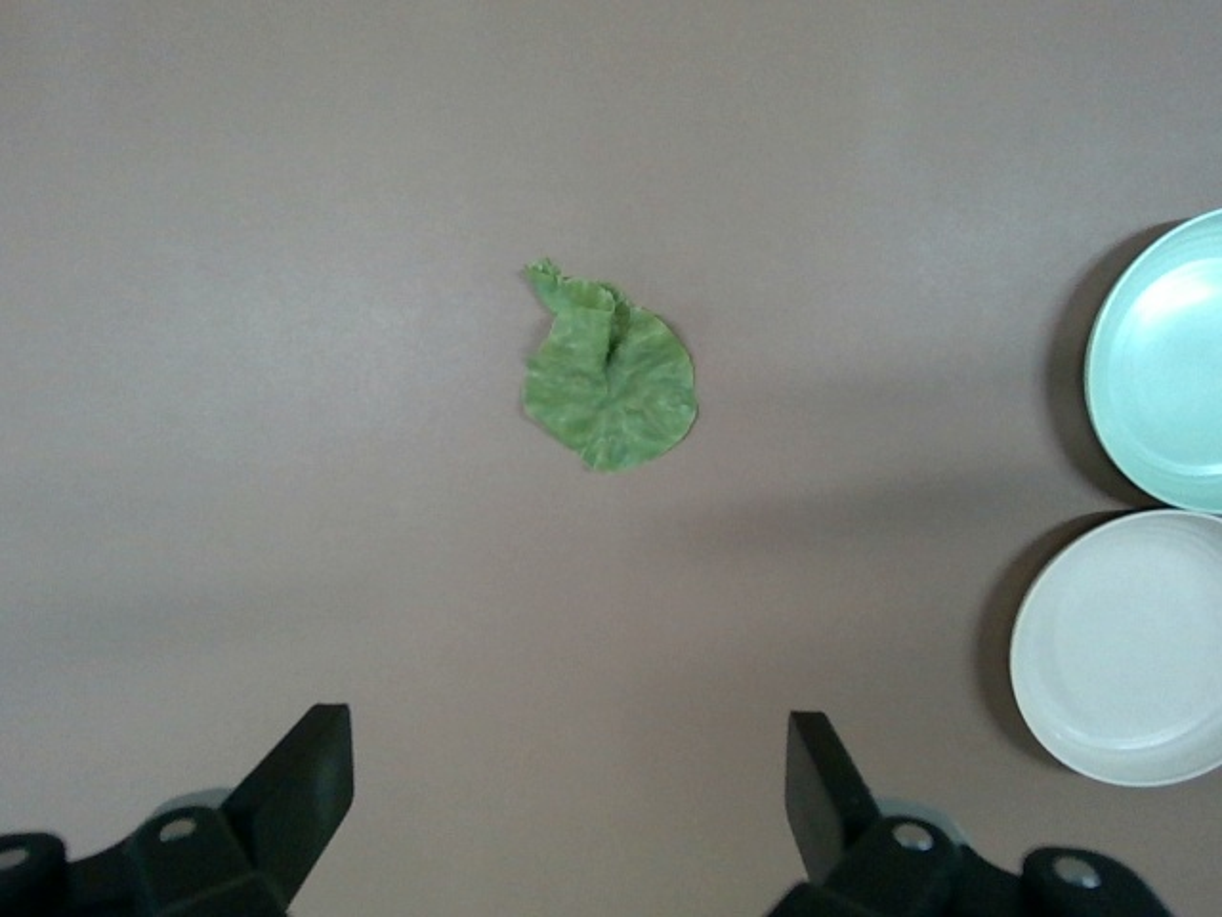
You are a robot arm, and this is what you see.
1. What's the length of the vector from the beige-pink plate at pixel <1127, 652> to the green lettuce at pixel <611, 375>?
41.2cm
